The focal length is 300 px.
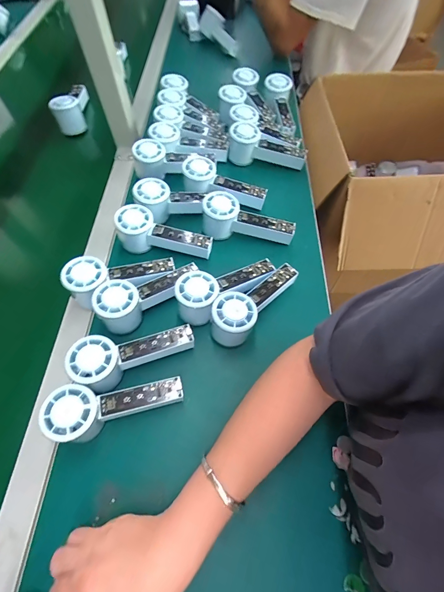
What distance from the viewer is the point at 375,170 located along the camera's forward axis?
0.898 meters

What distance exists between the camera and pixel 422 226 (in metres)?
0.585

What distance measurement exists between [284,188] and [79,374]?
0.511m

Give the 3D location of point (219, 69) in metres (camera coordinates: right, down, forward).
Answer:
(-0.006, -0.627, 0.818)

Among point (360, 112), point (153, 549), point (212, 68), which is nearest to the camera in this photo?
point (153, 549)

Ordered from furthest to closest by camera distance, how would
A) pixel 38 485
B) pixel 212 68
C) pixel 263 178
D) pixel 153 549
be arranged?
1. pixel 212 68
2. pixel 263 178
3. pixel 38 485
4. pixel 153 549

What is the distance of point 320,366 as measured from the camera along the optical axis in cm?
28.2

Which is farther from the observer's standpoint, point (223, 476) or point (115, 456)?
point (115, 456)

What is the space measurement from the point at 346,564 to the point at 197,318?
318 millimetres

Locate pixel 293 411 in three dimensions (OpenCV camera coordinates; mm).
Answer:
(73, 118, 302)

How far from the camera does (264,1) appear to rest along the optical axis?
71.7 centimetres

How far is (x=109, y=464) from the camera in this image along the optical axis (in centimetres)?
34.4

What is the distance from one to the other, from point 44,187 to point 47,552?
2.461ft

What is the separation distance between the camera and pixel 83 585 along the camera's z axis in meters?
0.237

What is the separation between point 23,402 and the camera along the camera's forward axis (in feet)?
2.039

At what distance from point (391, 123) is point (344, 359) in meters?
1.062

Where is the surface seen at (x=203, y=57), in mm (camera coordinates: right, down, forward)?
(-53, -680, 845)

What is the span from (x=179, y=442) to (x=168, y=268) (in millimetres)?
234

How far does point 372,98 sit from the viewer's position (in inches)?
32.54

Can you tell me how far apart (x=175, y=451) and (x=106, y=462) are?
3.15 inches

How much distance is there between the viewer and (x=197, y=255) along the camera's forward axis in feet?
1.565

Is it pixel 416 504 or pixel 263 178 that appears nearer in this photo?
pixel 416 504

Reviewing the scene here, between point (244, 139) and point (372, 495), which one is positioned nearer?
point (372, 495)
